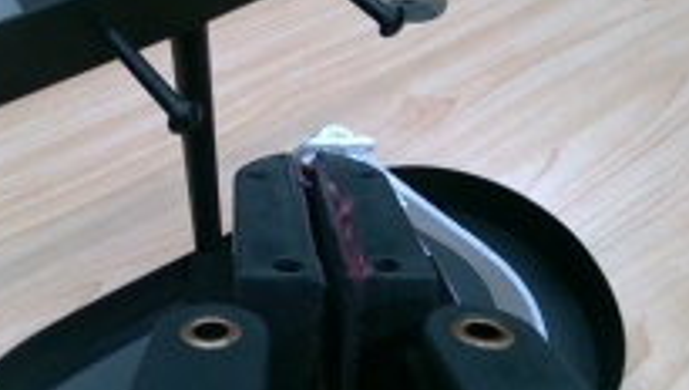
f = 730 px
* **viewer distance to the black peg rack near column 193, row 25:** 20.2 centimetres.
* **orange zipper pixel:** Orange zipper not visible.
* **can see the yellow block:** No.
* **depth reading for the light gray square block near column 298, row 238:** Not found.
